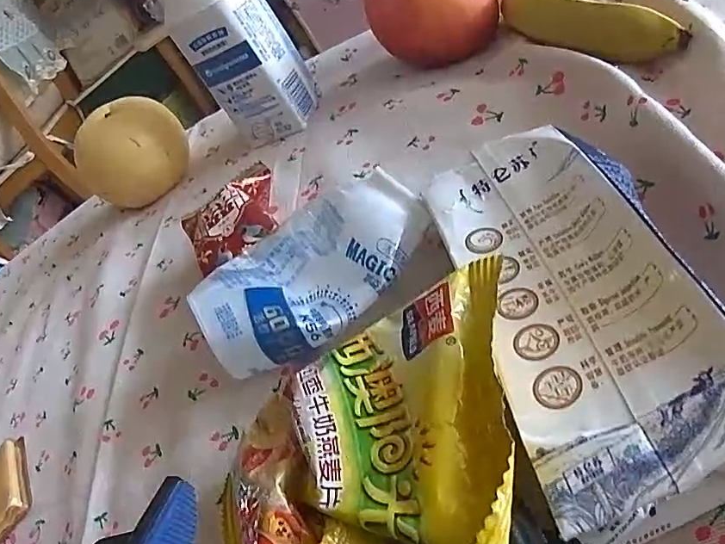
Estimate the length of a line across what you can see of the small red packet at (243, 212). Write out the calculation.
Actual size ≈ 4.6 cm
Edges: (194, 251), (271, 190)
Size in pixels = sqrt((271 - 194)^2 + (251 - 190)^2) = 98 px
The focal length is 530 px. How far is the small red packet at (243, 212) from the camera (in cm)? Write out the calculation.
Distance = focal length * actual size / size in pixels = 530 * 4.6 / 98 = 24.9 cm
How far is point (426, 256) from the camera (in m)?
0.190
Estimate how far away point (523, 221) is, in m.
0.143
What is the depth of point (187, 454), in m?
0.193
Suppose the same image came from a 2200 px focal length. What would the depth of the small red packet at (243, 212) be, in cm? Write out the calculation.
Distance = focal length * actual size / size in pixels = 2200 * 4.6 / 98 = 103.3 cm
